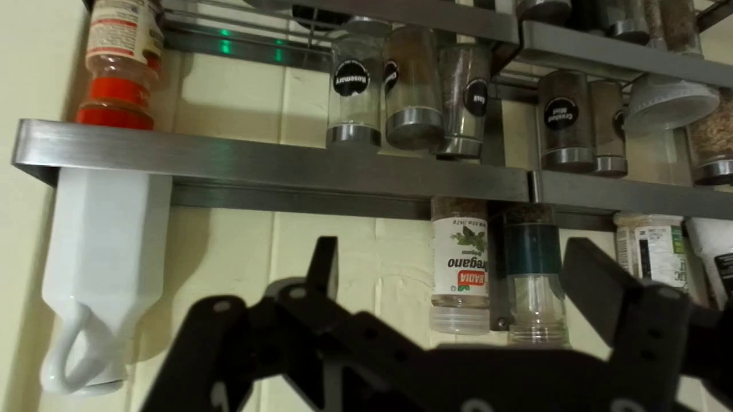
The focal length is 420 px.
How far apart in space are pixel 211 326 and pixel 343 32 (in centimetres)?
29.4

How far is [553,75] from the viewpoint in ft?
1.278

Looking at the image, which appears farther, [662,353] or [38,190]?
[38,190]

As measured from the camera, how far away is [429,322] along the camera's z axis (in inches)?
12.60

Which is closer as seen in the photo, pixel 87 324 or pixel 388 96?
pixel 87 324

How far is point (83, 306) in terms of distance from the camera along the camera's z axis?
234 millimetres

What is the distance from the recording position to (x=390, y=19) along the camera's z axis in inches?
11.89

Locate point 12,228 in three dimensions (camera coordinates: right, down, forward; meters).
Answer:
(-0.231, 0.014, 0.272)

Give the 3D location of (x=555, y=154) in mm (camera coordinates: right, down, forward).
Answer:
(168, -48, 378)

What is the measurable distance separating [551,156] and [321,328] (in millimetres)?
344

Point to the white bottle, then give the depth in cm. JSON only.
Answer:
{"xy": [109, 240], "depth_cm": 24.2}

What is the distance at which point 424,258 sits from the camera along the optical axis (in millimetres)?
358

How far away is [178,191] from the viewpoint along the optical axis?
0.313 metres

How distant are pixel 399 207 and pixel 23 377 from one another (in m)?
0.280

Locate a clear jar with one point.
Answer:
(538,302)

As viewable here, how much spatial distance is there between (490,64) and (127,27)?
0.275 m

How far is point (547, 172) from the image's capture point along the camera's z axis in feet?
0.993

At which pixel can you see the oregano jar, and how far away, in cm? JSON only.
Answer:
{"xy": [460, 264], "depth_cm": 30.9}

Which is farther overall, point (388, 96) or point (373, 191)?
point (388, 96)

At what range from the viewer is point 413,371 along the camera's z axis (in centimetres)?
7.9
